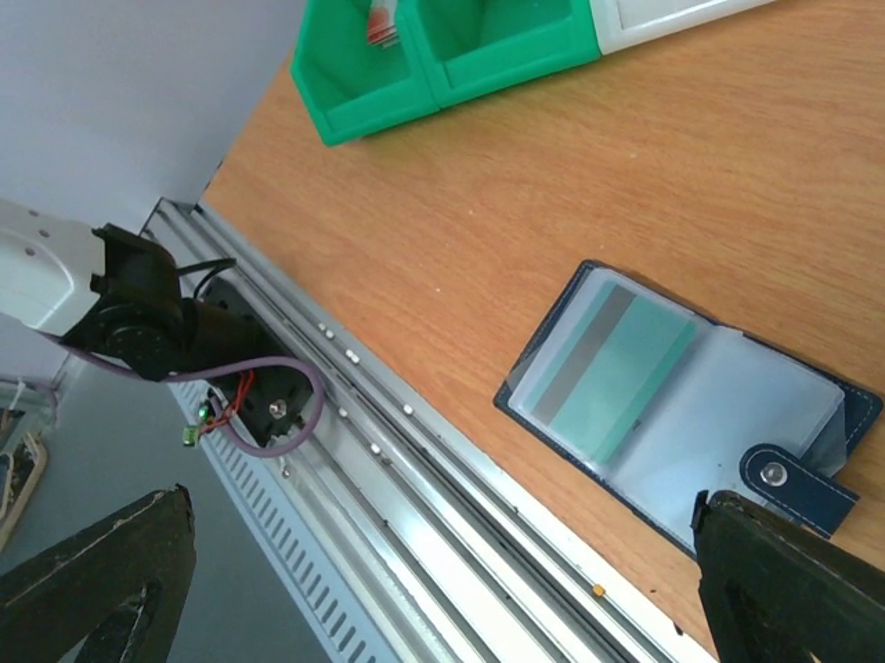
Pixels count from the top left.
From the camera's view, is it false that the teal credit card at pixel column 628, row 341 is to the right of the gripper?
no
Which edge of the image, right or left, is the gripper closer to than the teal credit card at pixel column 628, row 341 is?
left
